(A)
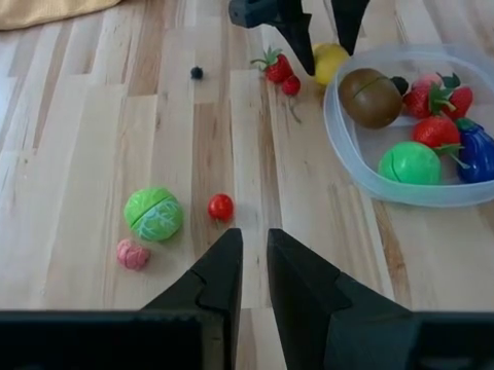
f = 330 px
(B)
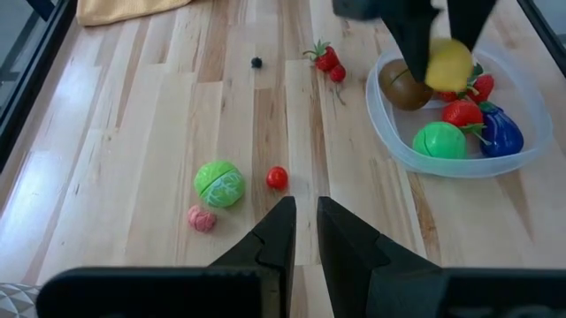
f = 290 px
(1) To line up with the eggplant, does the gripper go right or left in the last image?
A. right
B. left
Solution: A
